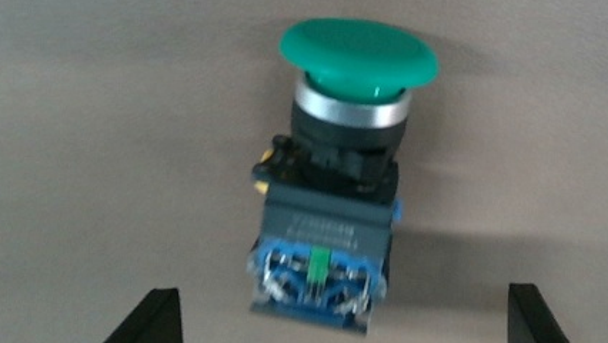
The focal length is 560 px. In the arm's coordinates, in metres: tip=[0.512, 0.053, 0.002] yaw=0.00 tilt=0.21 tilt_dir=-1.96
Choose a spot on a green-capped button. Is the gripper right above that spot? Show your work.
Green-capped button: at (343, 170)
Spot straight below the gripper: (347, 298)
Gap right in the picture: about 0.003 m
Gap up in the picture: about 0.049 m
Picture right, in the arm's axes = (cos(yaw), sin(yaw)) = (cos(0.00), sin(0.00)) = (1.000, 0.000)
Picture up, in the arm's axes = (-sin(yaw), cos(yaw)) = (0.000, 1.000)
Move = gap right * picture right + gap up * picture up = 0.003 * (1.000, 0.000) + 0.049 * (0.000, 1.000) = (0.003, 0.049) m
Target = tip + move = (0.512, 0.053) + (0.003, 0.049) = (0.515, 0.102) m
Length of the move = sqrt(0.003^2 + 0.049^2) = 0.049 m
Lined up (within 0.02 m)? 0.049 >= 0.02, so no
